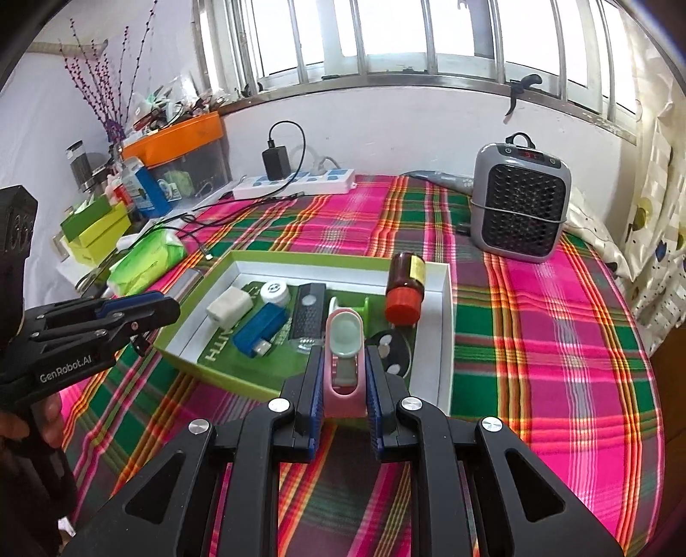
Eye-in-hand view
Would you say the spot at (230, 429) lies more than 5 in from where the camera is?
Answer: no
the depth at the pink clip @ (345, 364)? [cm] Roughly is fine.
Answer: 11 cm
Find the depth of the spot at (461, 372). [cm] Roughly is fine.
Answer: 18 cm
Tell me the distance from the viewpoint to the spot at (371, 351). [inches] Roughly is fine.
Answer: 4 in
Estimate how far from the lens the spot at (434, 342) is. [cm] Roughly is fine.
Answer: 20 cm
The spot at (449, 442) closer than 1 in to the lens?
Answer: no
